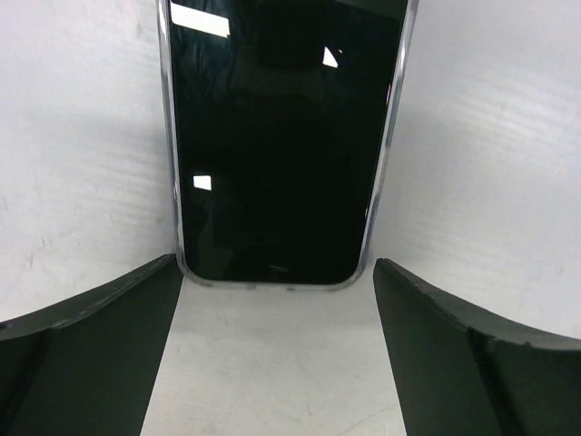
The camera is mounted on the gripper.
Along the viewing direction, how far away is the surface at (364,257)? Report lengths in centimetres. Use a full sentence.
The camera sees the surface at (364,257) at a depth of 14.6 centimetres.
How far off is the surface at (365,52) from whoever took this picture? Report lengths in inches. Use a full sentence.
In camera coordinates, the surface at (365,52) has a depth of 4.3 inches.
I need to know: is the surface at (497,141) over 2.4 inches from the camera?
Yes
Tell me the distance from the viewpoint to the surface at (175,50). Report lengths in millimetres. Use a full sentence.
The camera sees the surface at (175,50) at a depth of 108 millimetres.
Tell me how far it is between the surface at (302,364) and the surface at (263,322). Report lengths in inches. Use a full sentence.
The surface at (302,364) and the surface at (263,322) sit about 1.4 inches from each other.
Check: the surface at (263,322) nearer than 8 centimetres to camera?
No
